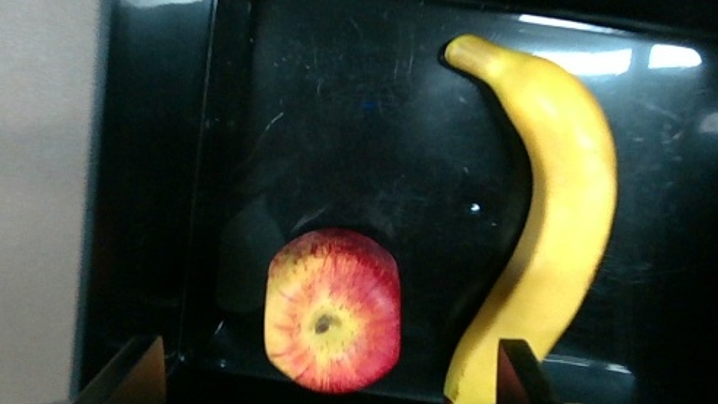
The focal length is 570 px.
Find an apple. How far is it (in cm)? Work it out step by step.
Location: (334, 280)
Endpoints: (265, 311), (399, 311)
Apparent size = 399 − 265 = 134 px
Physical size ≈ 5.9 cm
Distance from the camera = focal length × physical size ÷ apparent size = 570 × 5.9 ÷ 134 = 25.1 cm
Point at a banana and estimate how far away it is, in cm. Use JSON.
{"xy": [531, 303], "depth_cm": 26.8}
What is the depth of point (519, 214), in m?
0.303
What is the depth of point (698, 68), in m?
0.292
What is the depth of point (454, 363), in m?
0.288
